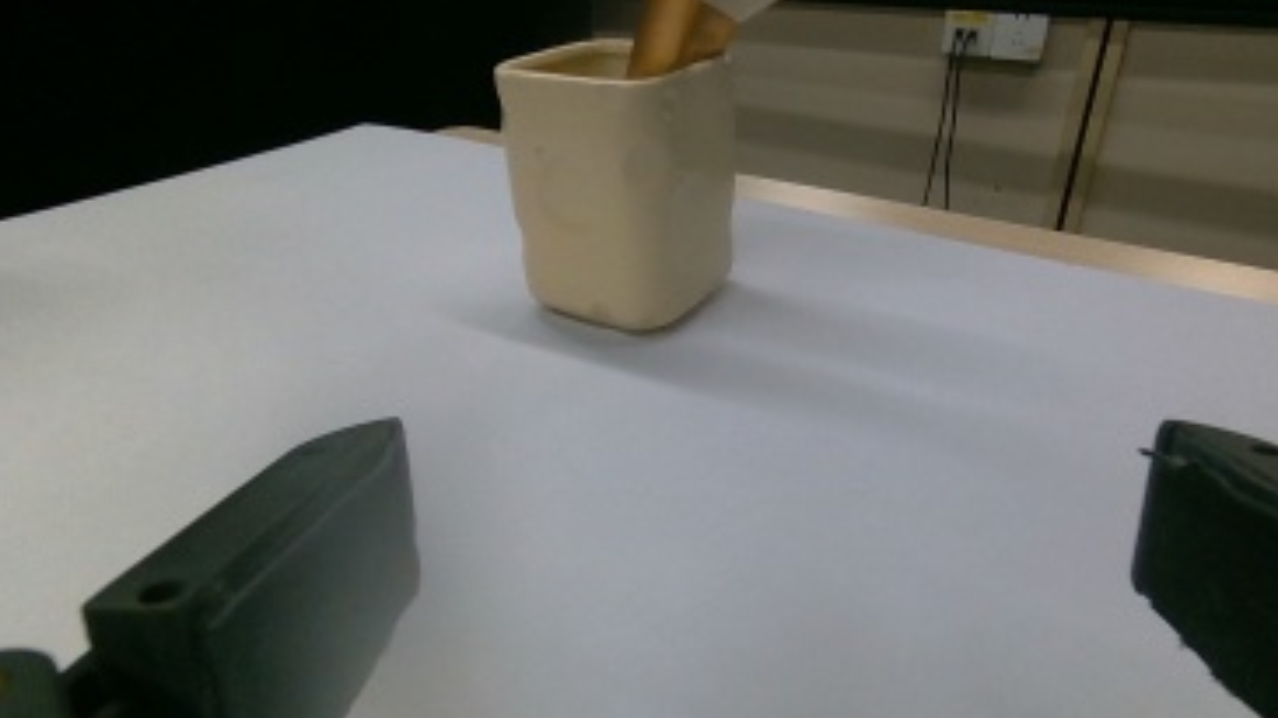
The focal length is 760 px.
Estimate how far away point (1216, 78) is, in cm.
121.2
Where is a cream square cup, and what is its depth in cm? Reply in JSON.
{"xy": [617, 141], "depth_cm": 28.7}
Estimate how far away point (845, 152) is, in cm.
157.1
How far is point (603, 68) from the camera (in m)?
0.357
